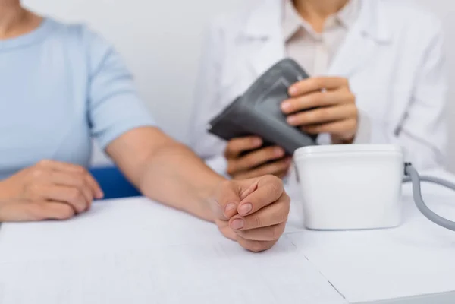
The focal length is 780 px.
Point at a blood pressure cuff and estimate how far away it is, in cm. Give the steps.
Position in the image: (265, 110)
Edges: (226, 140), (307, 74)
Span in pixels = √((307 - 226)² + (140 - 74)²) = 104 px
Actual span ≈ 18.0 cm
Distance = focal length × actual span / span in pixels = 780 × 18.0 / 104 = 135.0 cm
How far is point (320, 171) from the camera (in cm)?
113.9
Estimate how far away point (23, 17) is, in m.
1.618
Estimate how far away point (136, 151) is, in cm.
151.4
